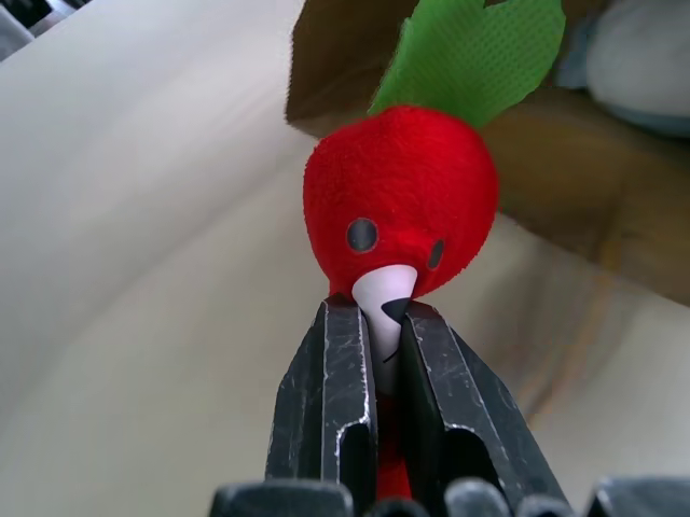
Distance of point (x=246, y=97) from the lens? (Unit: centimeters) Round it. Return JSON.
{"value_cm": 29}

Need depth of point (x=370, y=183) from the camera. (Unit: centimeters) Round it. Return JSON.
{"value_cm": 9}

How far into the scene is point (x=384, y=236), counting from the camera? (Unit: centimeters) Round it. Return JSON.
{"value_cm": 8}

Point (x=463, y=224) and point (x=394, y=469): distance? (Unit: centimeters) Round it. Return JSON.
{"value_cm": 5}

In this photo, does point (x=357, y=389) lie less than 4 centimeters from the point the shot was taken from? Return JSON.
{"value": false}

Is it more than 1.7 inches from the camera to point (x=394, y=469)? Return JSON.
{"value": true}

